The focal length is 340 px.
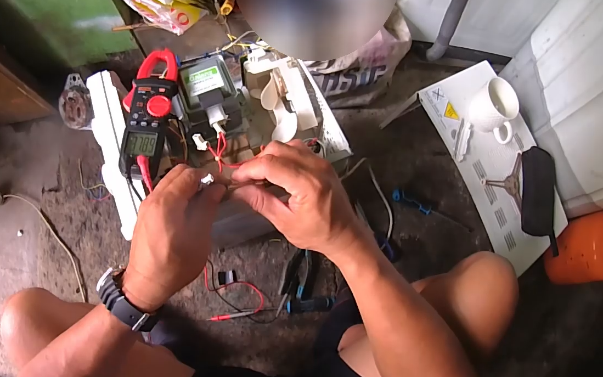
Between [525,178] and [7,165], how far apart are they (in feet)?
4.67

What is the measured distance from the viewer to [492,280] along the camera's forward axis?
37.4 cm

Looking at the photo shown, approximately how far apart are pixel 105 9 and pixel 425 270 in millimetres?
1004

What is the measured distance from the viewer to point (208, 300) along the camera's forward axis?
75.8cm

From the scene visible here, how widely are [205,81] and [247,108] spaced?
119 millimetres

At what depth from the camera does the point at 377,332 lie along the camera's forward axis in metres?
0.34

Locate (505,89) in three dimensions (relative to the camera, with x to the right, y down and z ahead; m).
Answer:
(0.447, -0.195, 0.599)

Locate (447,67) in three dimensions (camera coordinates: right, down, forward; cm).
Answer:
(49.2, -37.2, 96.9)

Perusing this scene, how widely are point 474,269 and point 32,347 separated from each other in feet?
1.86

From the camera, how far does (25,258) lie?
723 mm

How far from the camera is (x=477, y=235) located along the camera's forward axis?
0.87 m

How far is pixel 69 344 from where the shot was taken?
24.7cm

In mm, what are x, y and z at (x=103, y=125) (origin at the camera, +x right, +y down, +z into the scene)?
(-249, -82, 373)

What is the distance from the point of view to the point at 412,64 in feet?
3.05

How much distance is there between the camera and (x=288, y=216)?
32.5 centimetres

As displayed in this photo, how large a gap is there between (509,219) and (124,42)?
99.2 centimetres

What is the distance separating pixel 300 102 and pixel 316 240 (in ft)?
0.64

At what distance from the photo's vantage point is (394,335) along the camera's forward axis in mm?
325
